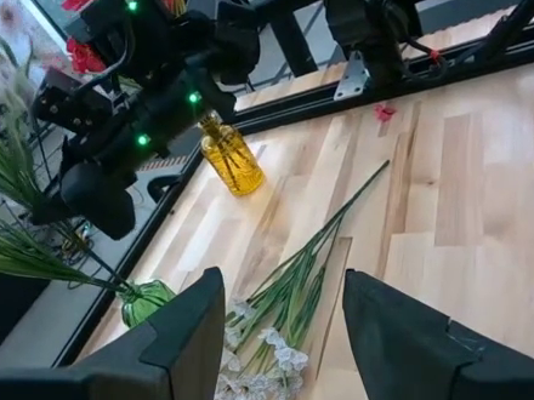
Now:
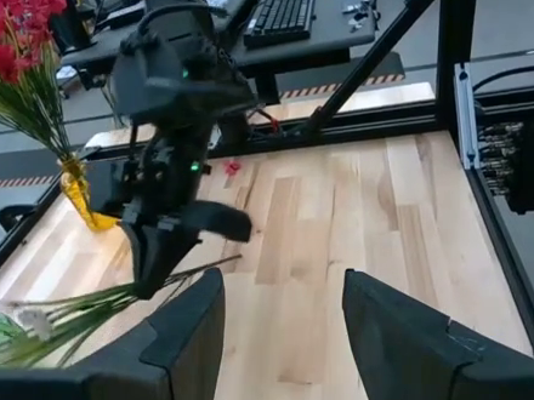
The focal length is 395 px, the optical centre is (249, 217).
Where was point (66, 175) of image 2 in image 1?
[206, 138]
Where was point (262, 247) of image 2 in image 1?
[439, 202]
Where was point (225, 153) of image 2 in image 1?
[375, 97]
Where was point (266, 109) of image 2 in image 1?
[419, 40]
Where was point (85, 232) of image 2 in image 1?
[228, 197]
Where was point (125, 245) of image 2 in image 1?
[270, 209]
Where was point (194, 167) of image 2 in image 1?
moved
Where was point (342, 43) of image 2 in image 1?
out of view
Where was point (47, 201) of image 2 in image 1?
[191, 169]
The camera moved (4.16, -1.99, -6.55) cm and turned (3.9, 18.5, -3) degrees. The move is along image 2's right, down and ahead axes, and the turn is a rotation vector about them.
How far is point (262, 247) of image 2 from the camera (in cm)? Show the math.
Match in image 1: (439, 202)
Lens distortion: small
Without the rotation = (439, 202) rotated by (-3.9, -18.5, 3) degrees = (299, 235)
Parallax in x = 299 − 262 = 37 px
Pixels from centre = 299 − 249 = 50 px
Depth = (focal length × move right − pixels from centre × move ahead) / parallax = (395 × 4.16 − 50 × (-6.55)) / 37 = (1643.2 − (-327.5)) / 37 = 1970.7 / 37 = 53.3 cm
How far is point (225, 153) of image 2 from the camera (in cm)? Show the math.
Match in image 1: (375, 97)
Lens distortion: small
Without the rotation = (375, 97) rotated by (-3.9, -18.5, 3) degrees = (247, 134)
Parallax in x = 247 − 225 = 22 px
Pixels from centre = 247 − 249 = -2 px
Depth = (focal length × move right − pixels from centre × move ahead) / parallax = (395 × 4.16 − (-2) × (-6.55)) / 22 = (1643.2 − 13.1) / 22 = 1630.1 / 22 = 74.1 cm
